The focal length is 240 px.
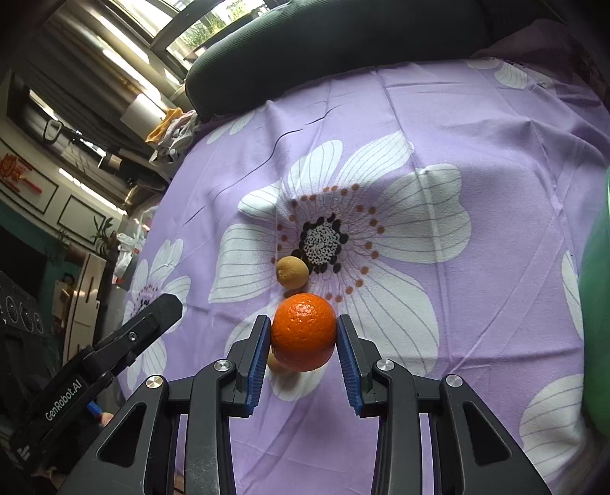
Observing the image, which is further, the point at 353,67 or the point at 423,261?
the point at 353,67

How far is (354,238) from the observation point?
0.592ft

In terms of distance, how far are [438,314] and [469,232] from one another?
0.061 metres

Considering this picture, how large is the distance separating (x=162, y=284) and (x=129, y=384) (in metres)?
0.186

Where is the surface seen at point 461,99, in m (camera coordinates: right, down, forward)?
(0.198, -0.204, 0.192)

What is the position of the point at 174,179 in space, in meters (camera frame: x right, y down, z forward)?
(-0.309, -0.193, 0.473)

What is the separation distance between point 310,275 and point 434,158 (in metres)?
0.144

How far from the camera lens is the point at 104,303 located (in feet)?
4.841

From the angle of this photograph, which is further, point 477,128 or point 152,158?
point 152,158

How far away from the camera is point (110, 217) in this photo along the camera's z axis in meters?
1.676

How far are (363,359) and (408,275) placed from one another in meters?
0.091

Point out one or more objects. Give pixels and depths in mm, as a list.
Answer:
- orange [304, 330]: 111 mm
- bench cloth [477, 126]: 168 mm

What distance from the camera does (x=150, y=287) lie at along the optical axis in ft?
1.071

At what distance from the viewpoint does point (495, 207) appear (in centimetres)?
12.2

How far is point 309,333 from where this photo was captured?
0.364ft

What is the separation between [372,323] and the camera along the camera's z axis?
0.513ft

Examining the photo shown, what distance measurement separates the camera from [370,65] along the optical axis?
1.055 ft

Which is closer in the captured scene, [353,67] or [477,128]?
[477,128]
